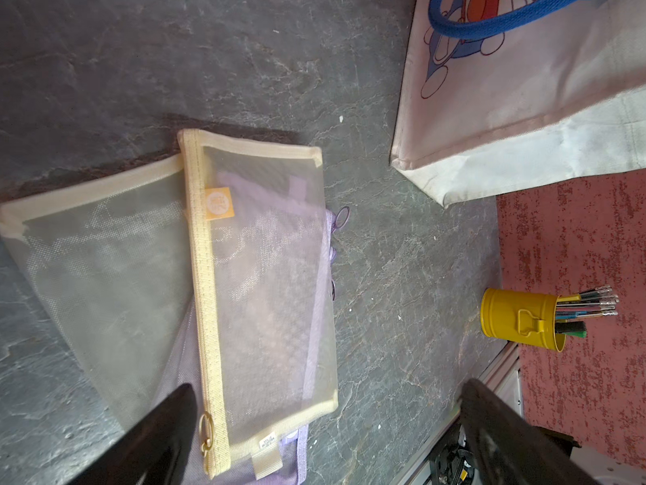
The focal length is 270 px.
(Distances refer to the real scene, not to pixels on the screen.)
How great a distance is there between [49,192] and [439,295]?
0.452 m

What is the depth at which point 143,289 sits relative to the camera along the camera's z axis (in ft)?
0.620

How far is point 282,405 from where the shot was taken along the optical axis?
0.243m

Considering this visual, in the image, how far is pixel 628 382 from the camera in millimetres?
516

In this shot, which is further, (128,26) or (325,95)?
(325,95)

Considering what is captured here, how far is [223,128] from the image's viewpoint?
22.4cm

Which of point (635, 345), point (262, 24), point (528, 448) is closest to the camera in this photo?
point (528, 448)

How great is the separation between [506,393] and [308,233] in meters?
0.631

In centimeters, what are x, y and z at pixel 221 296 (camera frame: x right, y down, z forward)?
(-8.0, 4.0, 21.7)

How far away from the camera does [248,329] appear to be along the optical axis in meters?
0.232

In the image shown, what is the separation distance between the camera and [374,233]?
0.338m

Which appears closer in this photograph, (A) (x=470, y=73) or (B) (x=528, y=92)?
(B) (x=528, y=92)

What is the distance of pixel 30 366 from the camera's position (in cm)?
15.6

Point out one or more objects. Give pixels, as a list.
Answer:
- yellow mesh pouch (264, 272)

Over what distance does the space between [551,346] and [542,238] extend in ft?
0.808

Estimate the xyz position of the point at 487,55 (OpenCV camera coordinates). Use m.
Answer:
(0.175, -0.186, 0.282)

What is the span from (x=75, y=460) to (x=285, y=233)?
0.627 feet

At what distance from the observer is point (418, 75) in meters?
0.376
